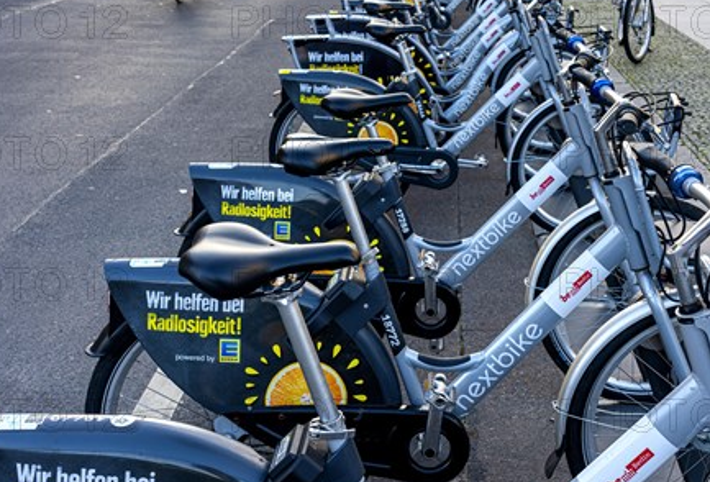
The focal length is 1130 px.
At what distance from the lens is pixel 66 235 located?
19.3 ft

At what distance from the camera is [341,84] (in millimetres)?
5717

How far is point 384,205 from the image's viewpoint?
4165 millimetres

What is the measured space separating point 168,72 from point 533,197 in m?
6.71

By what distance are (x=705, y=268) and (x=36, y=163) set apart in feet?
18.9

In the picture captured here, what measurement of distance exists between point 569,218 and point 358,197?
30.3 inches

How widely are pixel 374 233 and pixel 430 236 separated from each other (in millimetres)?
1787

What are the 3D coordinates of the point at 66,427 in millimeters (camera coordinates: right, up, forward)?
(-546, -352, 2178)

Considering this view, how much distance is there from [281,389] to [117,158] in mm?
4428

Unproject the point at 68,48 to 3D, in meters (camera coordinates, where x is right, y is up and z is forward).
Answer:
(-2.95, 1.98, 11.69)

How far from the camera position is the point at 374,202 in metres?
4.16

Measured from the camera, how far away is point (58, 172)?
23.2 ft

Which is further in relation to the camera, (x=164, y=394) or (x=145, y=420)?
(x=164, y=394)

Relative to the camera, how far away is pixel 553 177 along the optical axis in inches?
169

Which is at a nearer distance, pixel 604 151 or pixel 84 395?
pixel 604 151

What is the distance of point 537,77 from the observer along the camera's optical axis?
572 cm

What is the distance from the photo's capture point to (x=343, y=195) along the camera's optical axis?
3172mm

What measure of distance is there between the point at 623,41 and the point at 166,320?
8.09 m

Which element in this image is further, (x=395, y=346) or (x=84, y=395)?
(x=84, y=395)

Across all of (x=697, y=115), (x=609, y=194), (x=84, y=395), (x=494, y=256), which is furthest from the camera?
(x=697, y=115)

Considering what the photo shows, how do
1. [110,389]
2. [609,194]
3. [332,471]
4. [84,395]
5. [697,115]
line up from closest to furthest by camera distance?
[332,471] → [609,194] → [110,389] → [84,395] → [697,115]

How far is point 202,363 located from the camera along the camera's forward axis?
10.7 ft

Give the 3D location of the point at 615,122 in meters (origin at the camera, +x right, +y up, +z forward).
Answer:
(0.65, 0.30, 2.81)
